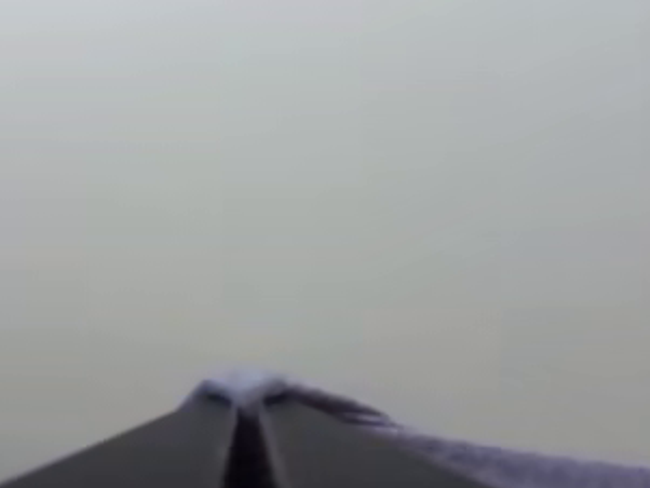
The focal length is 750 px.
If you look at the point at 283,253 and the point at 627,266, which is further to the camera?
the point at 627,266

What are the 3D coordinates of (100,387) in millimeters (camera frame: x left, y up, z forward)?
(148, -97, 475)

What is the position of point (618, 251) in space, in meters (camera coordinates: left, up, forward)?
(-0.225, -0.007, 0.539)

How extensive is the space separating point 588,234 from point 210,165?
28.0 centimetres

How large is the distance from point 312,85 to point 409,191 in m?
0.097

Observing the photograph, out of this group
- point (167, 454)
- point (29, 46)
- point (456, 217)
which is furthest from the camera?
point (456, 217)

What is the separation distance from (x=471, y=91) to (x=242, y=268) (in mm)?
199

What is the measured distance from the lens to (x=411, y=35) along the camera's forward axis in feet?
1.614

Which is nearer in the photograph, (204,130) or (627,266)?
(204,130)

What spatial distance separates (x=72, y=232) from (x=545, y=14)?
36.5cm

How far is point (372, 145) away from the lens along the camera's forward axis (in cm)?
49.4

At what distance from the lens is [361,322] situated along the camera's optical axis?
505mm

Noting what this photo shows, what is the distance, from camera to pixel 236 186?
47.9cm

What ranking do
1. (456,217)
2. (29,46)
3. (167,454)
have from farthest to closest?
(456,217) → (29,46) → (167,454)

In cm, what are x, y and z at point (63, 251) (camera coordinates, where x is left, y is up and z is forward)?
(16.8, -0.6, 46.1)

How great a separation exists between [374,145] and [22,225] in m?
0.238

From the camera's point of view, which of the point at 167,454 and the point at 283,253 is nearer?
the point at 167,454

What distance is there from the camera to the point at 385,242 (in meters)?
0.503

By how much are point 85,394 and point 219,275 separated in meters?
0.121

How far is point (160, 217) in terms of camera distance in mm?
471

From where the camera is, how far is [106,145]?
460mm

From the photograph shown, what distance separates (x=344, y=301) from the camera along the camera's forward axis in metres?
0.501

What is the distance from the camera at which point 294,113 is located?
482 millimetres
